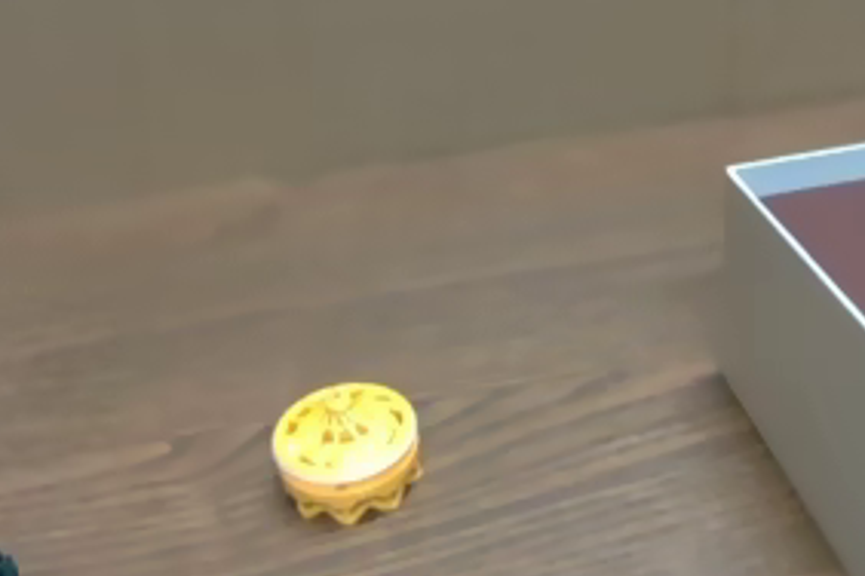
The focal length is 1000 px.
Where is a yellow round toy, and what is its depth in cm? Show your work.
Location: (348, 433)
Endpoints: (280, 475), (417, 429)
Size in the image = √((417 - 280)² + (475 - 429)²) = 145 px
Actual size ≈ 4.9 cm
Distance = focal length × actual size / size in the image = 1000 × 4.9 / 145 = 33.8 cm
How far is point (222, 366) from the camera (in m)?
0.43
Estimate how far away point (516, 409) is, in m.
0.39
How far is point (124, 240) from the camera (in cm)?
54.6
